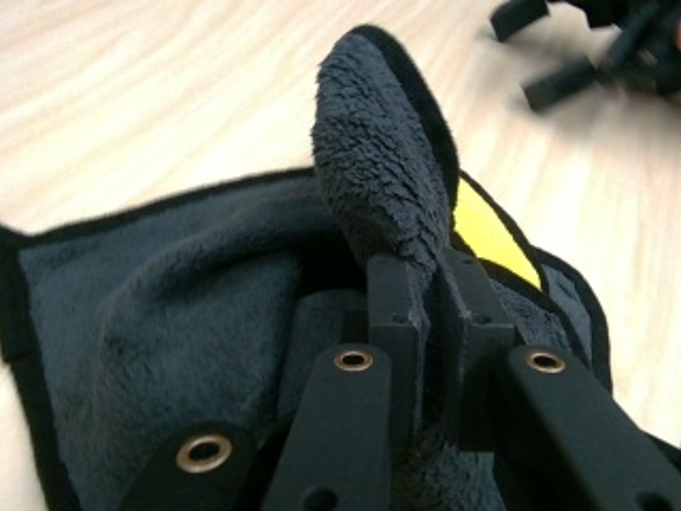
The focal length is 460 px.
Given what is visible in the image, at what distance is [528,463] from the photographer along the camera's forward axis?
60 mm

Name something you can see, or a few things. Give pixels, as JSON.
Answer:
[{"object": "yellow underside", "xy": [482, 226]}]

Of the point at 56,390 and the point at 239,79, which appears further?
the point at 239,79

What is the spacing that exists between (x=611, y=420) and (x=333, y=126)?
79 millimetres

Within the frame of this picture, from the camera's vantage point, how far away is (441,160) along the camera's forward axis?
12.1 centimetres

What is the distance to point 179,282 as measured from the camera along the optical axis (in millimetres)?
144

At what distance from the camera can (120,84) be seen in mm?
244

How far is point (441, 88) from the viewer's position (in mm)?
295

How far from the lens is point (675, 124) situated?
315mm

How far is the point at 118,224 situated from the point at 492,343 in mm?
167

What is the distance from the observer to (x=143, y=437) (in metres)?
0.110

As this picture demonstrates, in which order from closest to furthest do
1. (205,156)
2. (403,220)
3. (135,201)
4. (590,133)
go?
(403,220)
(135,201)
(205,156)
(590,133)

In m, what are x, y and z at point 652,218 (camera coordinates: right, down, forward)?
(0.180, -0.022, 0.251)

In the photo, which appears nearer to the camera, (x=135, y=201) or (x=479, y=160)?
(x=135, y=201)

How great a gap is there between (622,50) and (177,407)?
289mm

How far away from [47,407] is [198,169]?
4.67 inches

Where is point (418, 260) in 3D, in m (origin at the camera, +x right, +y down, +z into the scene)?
(0.017, 0.001, 0.098)

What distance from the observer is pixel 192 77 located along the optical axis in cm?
25.7
